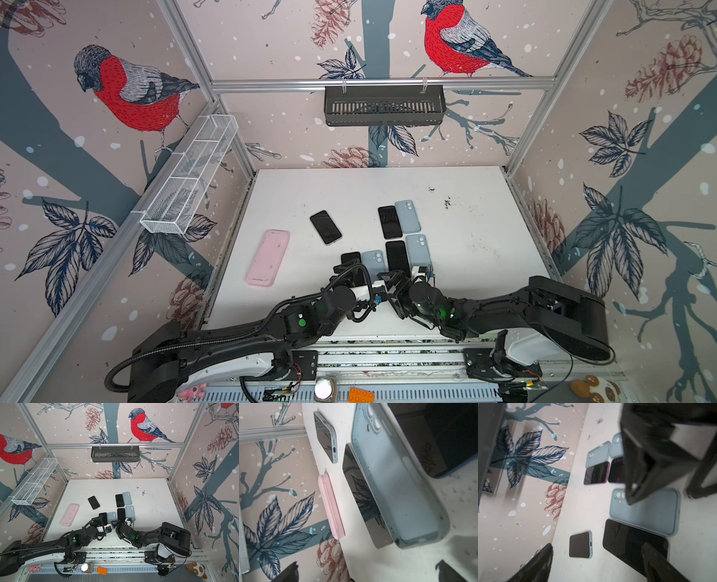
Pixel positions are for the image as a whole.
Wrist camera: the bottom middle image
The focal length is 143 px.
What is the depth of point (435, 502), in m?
0.108
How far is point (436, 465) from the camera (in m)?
0.092
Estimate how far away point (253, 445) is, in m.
0.675
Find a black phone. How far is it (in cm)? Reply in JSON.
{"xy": [364, 500], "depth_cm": 21.4}
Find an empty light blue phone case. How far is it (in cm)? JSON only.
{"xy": [395, 480], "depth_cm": 14.6}
